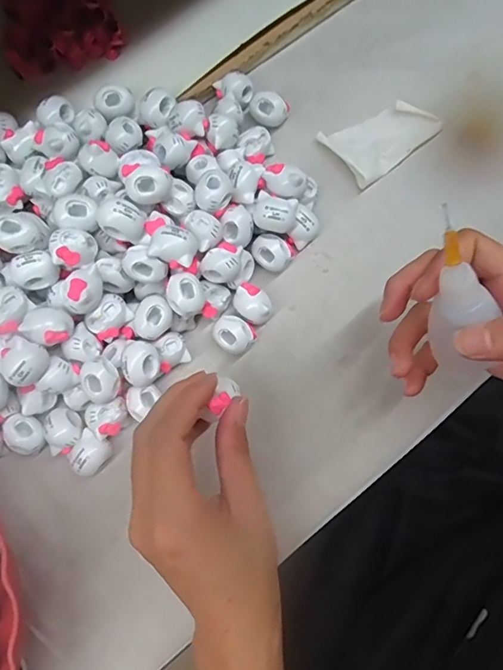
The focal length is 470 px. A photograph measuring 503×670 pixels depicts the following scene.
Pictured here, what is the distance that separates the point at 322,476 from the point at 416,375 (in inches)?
3.25

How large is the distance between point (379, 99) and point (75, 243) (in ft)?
0.755

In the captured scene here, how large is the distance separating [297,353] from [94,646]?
20.4 centimetres

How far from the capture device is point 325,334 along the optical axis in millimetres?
299

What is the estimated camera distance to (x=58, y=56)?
1.069ft

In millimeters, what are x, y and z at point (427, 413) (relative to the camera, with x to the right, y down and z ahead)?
(107, 48, 286)

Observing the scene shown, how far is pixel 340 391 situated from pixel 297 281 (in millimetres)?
76

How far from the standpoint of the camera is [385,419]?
0.946 feet

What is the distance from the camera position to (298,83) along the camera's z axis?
337 millimetres

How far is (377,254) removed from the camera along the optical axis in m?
0.307

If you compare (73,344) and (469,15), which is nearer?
(73,344)

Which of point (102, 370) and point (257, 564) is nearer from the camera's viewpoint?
point (257, 564)

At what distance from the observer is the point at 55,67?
33.0 cm

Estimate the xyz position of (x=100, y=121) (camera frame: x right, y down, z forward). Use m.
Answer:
(-0.095, -0.134, 0.296)

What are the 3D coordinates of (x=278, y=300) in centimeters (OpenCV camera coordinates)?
(1.7, -2.2, 30.5)

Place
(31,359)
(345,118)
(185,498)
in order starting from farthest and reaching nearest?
(345,118) > (31,359) > (185,498)

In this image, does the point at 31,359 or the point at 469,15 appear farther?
the point at 469,15

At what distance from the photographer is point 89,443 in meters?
0.270

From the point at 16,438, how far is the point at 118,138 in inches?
7.49

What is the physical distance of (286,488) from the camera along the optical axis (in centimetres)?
27.3

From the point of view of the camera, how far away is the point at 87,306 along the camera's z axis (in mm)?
256

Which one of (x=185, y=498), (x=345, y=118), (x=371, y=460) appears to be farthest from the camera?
(x=345, y=118)

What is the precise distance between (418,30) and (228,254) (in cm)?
24.0
